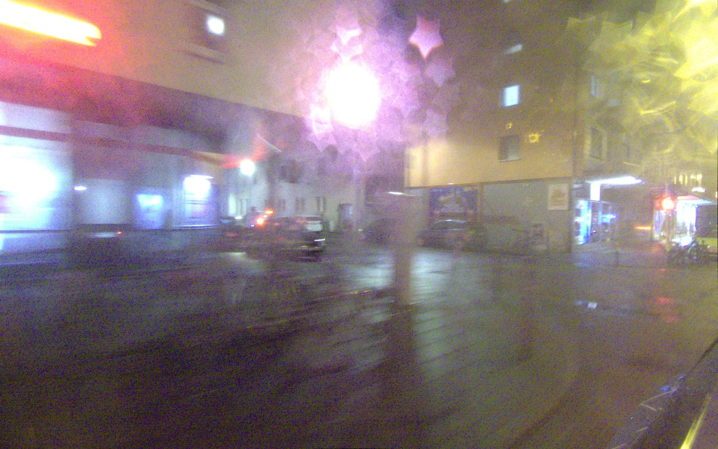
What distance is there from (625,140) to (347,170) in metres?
19.9

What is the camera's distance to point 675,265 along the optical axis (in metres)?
13.0

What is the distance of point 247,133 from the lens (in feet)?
30.7

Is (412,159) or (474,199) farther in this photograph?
(412,159)

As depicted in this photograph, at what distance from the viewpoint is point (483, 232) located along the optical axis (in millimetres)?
17996

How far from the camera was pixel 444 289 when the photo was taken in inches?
908

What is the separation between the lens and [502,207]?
66.6 ft

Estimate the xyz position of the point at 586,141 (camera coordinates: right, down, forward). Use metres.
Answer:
(10.74, -3.49, 17.15)

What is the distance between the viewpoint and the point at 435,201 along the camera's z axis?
23694 mm

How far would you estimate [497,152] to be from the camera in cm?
2045

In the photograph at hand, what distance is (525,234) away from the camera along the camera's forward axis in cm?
1926

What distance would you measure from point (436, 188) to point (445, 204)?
1229mm

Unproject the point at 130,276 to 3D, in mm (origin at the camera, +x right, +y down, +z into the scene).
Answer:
(-4284, 1040, 7098)

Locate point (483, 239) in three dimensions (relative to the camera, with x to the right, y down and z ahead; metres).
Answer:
(6.28, 0.91, 18.00)

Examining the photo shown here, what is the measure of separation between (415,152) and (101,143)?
20257 mm

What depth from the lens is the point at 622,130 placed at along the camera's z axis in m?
20.7

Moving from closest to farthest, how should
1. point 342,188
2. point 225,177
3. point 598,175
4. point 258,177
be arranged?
point 225,177
point 598,175
point 342,188
point 258,177

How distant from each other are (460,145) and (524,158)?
13.3 ft

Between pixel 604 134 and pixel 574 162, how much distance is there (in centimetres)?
313

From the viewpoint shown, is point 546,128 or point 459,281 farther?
point 546,128

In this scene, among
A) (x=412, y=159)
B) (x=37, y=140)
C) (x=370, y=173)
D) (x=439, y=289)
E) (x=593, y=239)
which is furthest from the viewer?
(x=370, y=173)

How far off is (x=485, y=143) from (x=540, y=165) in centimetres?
343

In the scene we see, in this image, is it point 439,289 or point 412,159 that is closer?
point 439,289
